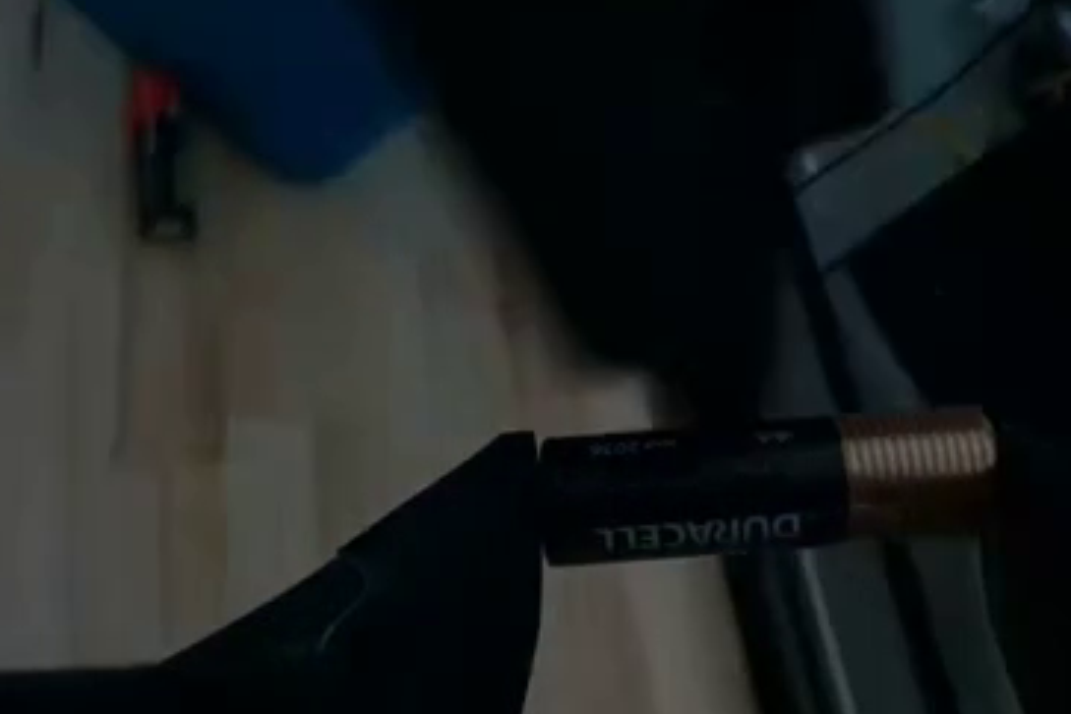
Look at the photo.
- Any idea how wide the black-and-copper battery seen at <812, 482> is (m)? Answer in a sentence.
- The width across the black-and-copper battery seen at <812, 482> works out to 0.012m.
- I'm curious how long the black-and-copper battery seen at <812, 482> is. (in m) Answer in a sentence.
- The physical length of the black-and-copper battery seen at <812, 482> comes to roughly 0.046m.
- Looking at this photo, what's the depth of the black-and-copper battery seen at <812, 482> (m)? Answer in a sentence.
- From where the picture was taken, the black-and-copper battery seen at <812, 482> is about 0.094m away.
